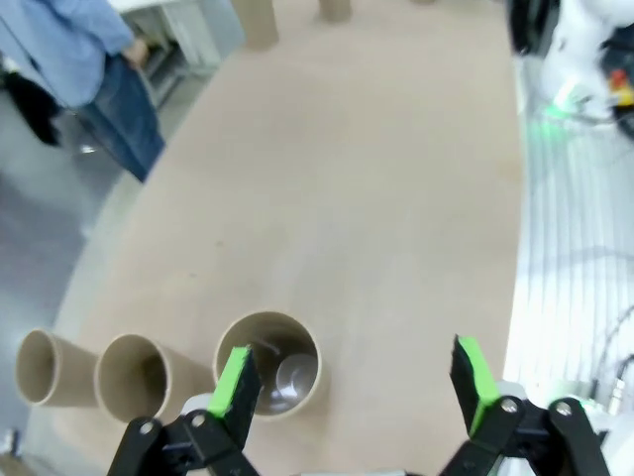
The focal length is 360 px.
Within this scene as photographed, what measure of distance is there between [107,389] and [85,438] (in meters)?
0.228

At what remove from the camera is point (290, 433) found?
0.376 metres

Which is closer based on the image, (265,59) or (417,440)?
(417,440)

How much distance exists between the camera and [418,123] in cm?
54.6

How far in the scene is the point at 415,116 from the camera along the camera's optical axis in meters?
0.553

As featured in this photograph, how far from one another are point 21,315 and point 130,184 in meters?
1.014

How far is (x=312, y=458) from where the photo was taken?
360mm

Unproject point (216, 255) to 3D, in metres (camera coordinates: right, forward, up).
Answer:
(-0.143, 0.488, -0.015)

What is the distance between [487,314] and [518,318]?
0.176 metres

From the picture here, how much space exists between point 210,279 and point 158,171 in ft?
0.793

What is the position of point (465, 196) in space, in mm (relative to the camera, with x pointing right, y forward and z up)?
(207, 480, 68)

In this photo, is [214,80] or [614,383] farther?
[214,80]

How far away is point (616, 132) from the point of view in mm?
649

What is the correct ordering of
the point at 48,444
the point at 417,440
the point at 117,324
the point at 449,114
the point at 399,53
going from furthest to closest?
1. the point at 48,444
2. the point at 399,53
3. the point at 449,114
4. the point at 117,324
5. the point at 417,440

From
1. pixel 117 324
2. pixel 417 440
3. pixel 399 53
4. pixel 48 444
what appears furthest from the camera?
pixel 48 444

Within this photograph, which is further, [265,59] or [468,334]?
[265,59]

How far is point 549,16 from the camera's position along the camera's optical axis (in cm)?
139.8

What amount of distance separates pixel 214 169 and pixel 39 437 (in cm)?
176.3

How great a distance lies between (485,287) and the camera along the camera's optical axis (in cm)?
42.2

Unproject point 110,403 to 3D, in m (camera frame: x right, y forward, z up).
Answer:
(-0.193, 0.272, -0.147)

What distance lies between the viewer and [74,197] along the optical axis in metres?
1.806

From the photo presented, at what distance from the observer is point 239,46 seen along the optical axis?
71.0 centimetres

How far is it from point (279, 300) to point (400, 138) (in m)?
0.308
